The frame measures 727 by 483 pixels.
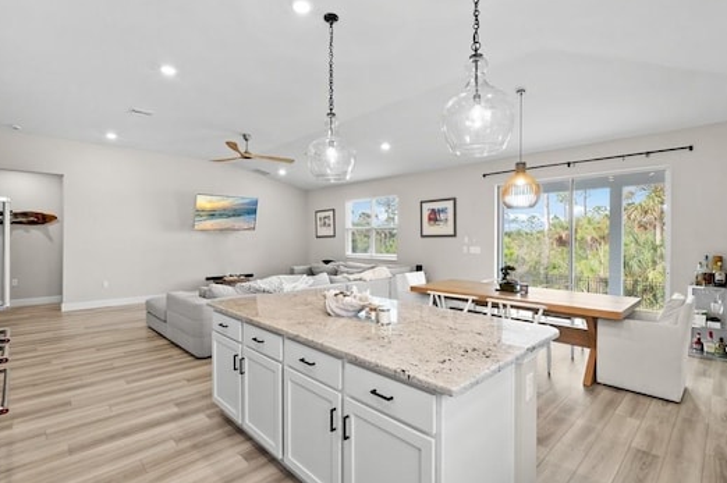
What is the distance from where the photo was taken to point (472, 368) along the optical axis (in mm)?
1347

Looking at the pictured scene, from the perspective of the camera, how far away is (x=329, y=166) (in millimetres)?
3018

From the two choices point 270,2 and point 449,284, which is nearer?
point 270,2

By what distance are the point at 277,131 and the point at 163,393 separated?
397 centimetres

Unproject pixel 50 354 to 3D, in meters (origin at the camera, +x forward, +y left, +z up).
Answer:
(4.18, 3.53, -1.28)

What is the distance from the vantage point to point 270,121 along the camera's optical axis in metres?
5.29

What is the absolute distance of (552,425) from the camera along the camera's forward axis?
8.51ft

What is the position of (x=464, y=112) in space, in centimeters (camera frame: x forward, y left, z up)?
(218, -60, 77)

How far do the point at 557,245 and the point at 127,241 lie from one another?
299 inches

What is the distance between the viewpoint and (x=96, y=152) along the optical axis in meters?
6.71

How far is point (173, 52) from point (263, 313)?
2.73 meters

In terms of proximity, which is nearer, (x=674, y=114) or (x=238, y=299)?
(x=238, y=299)

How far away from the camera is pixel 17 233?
23.5 feet

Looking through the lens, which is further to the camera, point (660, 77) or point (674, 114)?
point (674, 114)

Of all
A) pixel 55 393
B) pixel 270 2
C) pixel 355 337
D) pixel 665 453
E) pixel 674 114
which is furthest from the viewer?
pixel 674 114

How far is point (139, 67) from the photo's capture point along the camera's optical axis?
3.78m

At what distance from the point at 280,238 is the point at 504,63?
7010mm

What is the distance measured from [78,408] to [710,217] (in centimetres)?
648

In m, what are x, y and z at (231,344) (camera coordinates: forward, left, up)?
(2.48, 0.89, -0.70)

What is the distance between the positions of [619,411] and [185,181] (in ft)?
26.1

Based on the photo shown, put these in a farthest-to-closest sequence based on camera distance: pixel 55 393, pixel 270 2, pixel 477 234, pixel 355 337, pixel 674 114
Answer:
pixel 477 234
pixel 674 114
pixel 55 393
pixel 270 2
pixel 355 337

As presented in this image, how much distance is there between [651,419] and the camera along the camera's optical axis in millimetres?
2634

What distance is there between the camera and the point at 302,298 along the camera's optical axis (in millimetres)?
2904
